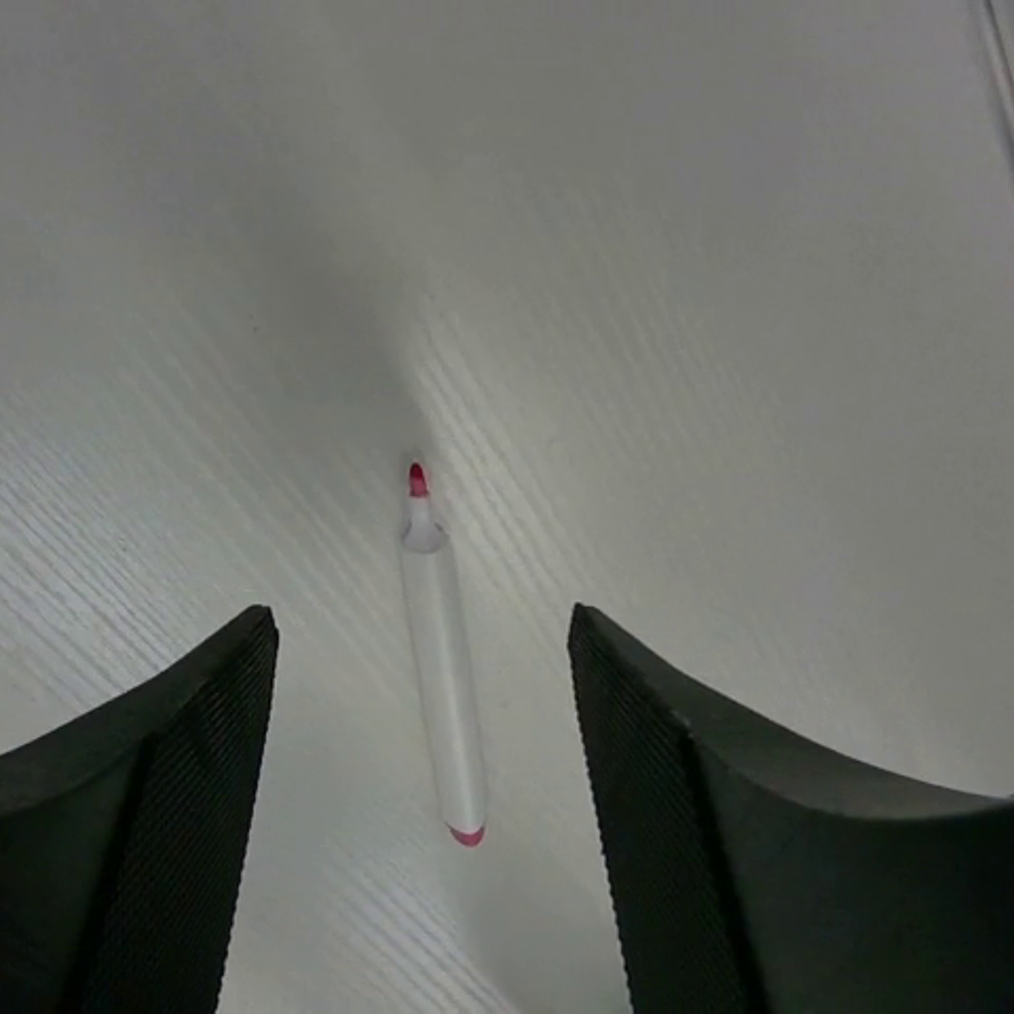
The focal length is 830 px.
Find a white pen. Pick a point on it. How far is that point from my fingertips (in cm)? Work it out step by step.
Where the fingertips would meet: pixel (416, 624), depth ≈ 14.9 cm
White pen: pixel (427, 558), depth ≈ 21.5 cm
Forward = object depth - fingertip depth = 21.5 - 14.9 = 6.6 cm
Right of the fingertips ≈ 0.2 cm
Down from the fingertips ≈ -0.8 cm
Total distance = sqrt(forward^2 + right^2 + down^2) = sqrt(6.6^2 + 0.2^2 + (-0.8)^2) = 6.7 cm
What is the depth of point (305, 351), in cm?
19.3
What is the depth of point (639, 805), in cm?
9.9
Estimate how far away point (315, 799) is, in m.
0.231
